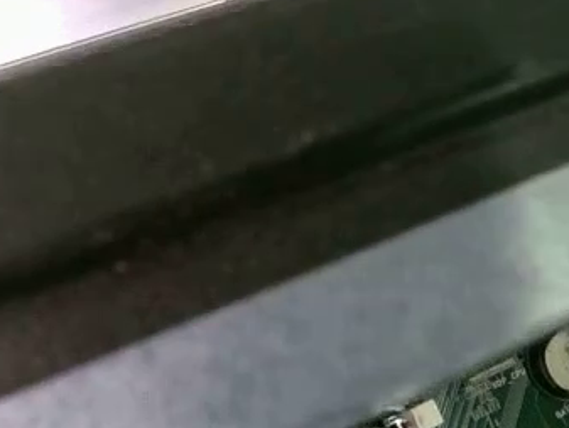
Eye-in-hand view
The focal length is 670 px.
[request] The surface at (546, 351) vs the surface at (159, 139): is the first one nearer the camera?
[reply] Nope.
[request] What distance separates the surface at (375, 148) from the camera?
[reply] It's about 3.1 cm away.
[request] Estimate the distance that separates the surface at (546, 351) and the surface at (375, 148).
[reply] Around 18.0 cm.
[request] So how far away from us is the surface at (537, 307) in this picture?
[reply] Approximately 3.1 cm.
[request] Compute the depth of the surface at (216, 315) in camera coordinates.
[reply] That's 2.7 cm.
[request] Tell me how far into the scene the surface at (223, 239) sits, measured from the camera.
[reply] I'd estimate 2.8 cm.
